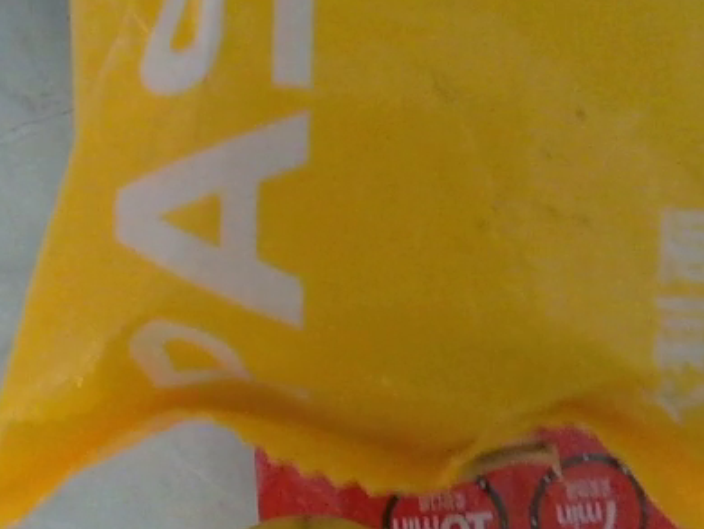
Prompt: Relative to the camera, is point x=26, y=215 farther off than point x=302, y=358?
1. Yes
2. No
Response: 1. Yes

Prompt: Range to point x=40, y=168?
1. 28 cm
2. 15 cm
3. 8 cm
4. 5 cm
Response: 2. 15 cm

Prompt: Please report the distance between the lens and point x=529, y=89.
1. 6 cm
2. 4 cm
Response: 1. 6 cm

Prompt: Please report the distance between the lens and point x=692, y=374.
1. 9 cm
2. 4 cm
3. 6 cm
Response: 3. 6 cm

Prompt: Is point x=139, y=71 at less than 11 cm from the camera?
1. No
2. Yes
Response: 2. Yes

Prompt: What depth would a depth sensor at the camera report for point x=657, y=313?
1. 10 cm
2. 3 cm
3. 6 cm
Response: 3. 6 cm

